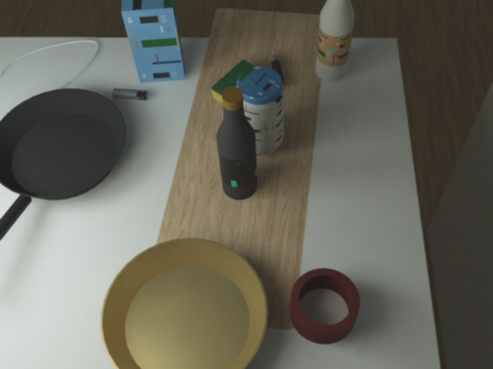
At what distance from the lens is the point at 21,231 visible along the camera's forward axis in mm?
1001

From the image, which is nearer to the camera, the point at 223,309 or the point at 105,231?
the point at 223,309

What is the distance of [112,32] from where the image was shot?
243.3cm

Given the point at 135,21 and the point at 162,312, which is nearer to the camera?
the point at 162,312

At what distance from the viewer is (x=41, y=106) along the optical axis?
1.116 m

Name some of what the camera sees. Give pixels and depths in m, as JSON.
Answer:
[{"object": "jar", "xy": [263, 106], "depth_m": 0.956}, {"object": "box", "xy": [154, 39], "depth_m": 1.084}]

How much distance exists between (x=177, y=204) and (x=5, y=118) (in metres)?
0.356

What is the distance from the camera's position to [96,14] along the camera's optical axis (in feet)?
8.186

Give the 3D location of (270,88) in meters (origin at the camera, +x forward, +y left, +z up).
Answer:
(0.954, -0.038, 0.153)

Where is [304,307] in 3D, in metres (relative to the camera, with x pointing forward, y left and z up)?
(0.910, -0.088, -0.185)

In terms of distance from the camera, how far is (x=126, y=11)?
1028 millimetres

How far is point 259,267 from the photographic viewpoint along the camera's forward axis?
94.9 cm

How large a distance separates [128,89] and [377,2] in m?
1.632

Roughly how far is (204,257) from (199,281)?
3.9 centimetres

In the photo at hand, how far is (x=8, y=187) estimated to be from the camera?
3.266 feet

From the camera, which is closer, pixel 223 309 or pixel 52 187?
pixel 223 309

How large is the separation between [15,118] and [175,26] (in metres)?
0.335

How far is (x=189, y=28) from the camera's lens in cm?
243.1
